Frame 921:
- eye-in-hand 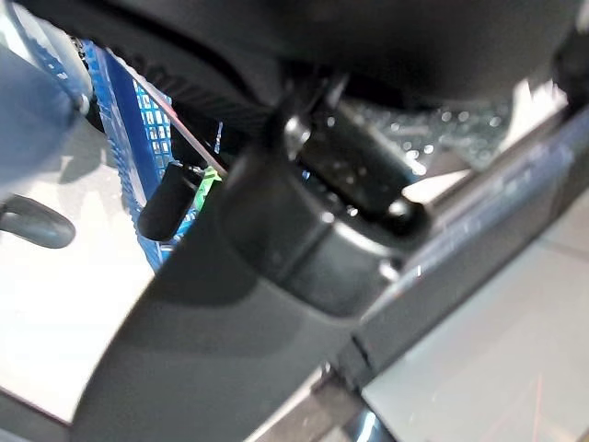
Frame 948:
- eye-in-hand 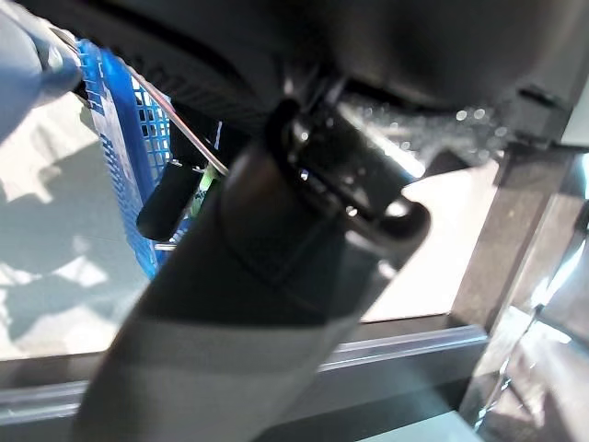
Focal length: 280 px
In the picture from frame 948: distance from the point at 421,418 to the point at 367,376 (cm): 35.7
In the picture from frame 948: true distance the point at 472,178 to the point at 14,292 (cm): 104.7
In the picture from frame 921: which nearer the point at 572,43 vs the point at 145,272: point at 145,272
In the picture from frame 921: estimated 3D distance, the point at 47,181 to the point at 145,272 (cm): 22.4
